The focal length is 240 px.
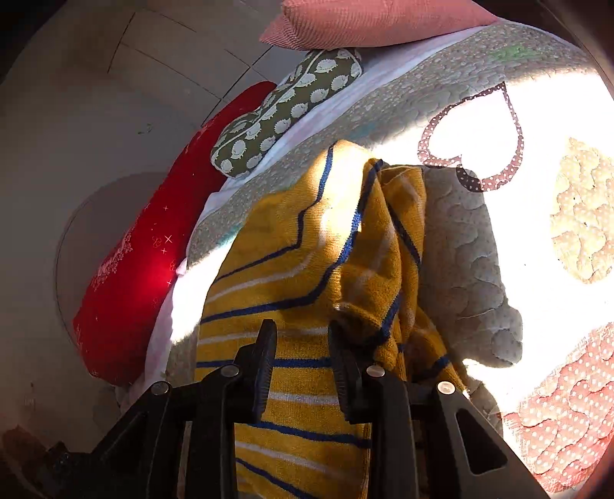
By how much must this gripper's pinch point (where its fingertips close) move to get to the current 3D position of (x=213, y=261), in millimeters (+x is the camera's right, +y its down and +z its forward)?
(-158, -41, 266)

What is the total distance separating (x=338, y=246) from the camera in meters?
0.120

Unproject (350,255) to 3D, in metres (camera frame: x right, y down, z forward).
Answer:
(0.023, -0.004, 0.115)

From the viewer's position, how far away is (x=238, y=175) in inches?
19.57

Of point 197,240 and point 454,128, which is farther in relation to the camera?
point 197,240

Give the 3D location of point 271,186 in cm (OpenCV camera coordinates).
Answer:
(-4.8, -11.9, 34.6)

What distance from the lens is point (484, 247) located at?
0.373 feet

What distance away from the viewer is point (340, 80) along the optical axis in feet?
1.191

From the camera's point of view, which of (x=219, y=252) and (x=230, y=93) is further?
(x=230, y=93)

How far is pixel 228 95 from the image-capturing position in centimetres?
155.4

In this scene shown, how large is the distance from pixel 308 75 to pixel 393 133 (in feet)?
0.989

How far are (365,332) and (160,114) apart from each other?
97.46 inches

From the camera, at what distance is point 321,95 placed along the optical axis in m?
0.387

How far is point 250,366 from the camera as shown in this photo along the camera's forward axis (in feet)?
0.264

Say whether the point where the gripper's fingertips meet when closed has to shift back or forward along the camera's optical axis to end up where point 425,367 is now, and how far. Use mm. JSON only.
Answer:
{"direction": "back", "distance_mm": 29}

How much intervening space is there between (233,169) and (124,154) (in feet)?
5.296

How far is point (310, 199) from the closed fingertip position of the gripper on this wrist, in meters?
0.083

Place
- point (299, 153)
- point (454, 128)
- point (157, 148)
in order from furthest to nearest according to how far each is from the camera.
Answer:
1. point (157, 148)
2. point (299, 153)
3. point (454, 128)

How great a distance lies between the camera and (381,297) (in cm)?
9.7

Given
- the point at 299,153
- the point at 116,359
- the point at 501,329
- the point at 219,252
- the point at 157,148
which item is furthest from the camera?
the point at 157,148

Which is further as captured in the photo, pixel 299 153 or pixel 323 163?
pixel 299 153

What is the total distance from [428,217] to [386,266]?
0.259 feet

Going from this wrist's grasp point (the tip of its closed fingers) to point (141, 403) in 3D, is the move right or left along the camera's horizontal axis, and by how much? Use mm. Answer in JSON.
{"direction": "left", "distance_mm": 54}

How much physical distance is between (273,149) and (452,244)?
0.426 metres

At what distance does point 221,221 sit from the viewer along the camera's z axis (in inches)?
17.57

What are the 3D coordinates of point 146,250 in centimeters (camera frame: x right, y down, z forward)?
(-42.4, -3.6, 54.0)

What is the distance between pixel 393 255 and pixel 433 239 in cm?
6.0
